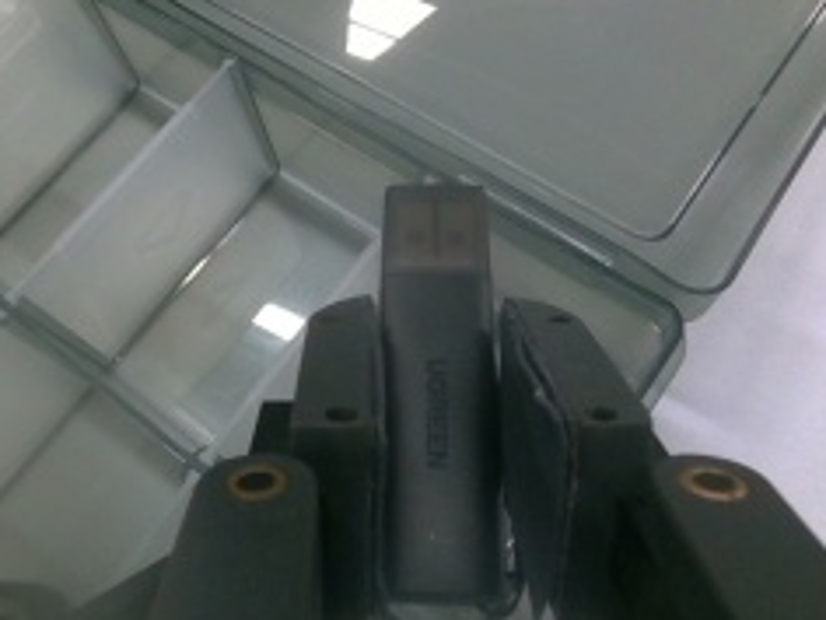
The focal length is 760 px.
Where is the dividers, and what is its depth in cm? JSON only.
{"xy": [134, 211], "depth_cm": 14.7}
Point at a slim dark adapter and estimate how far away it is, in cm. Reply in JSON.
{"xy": [435, 404], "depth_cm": 9.5}
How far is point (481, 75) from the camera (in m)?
0.189
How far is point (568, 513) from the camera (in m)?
0.073
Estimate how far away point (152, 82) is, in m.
0.196
